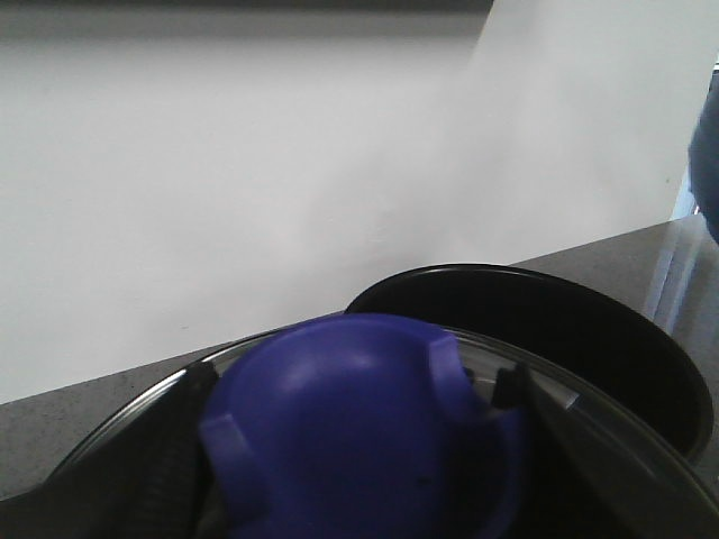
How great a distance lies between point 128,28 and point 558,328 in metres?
0.337

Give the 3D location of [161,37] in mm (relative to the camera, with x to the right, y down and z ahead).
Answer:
(-134, -141, 377)

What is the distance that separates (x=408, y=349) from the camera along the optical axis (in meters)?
0.101

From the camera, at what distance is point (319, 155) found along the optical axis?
469mm

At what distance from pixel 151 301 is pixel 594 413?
1.216ft

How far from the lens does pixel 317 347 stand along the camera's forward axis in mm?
104

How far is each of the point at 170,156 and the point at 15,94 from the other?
101mm

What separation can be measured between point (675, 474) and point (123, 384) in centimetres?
41.1

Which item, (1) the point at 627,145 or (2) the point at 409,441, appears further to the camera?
(1) the point at 627,145

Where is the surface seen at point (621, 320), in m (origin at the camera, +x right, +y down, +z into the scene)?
(0.145, 0.041, 0.309)

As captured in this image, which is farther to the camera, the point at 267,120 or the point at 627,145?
the point at 627,145

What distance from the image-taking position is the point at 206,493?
0.093m

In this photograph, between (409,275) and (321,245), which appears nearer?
(409,275)

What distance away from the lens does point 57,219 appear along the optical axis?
0.394 metres

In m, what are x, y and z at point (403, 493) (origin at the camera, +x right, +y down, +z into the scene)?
(0.007, 0.040, 0.091)

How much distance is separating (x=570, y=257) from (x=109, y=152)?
51.2 centimetres

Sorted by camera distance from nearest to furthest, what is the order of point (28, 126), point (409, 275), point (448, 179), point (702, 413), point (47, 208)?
point (702, 413), point (409, 275), point (28, 126), point (47, 208), point (448, 179)

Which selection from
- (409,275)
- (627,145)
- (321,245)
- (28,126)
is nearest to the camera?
(409,275)

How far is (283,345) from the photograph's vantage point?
0.336 ft

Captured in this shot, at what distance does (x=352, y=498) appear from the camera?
0.090m

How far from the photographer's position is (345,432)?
9.6 cm

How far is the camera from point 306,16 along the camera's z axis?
417mm
